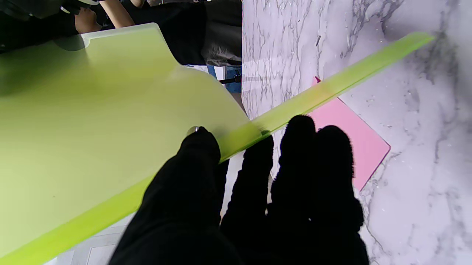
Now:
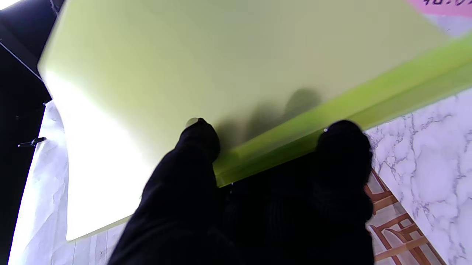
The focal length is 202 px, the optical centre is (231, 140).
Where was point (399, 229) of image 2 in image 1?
out of view
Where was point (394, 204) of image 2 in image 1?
out of view
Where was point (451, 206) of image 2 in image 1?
out of view
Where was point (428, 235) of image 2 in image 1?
out of view
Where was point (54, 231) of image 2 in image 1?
out of view
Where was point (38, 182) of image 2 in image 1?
out of view
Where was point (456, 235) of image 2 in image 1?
out of view
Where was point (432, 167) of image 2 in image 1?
out of view
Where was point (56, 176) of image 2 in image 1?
out of view
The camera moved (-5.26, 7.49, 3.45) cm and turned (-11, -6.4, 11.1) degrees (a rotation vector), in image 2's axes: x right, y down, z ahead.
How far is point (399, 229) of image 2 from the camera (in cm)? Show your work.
Same point in image 1: out of view, so can't triangulate
Estimated depth ≈ 45.5 cm
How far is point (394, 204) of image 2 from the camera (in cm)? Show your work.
Same point in image 1: out of view, so can't triangulate
Estimated depth ≈ 47.8 cm
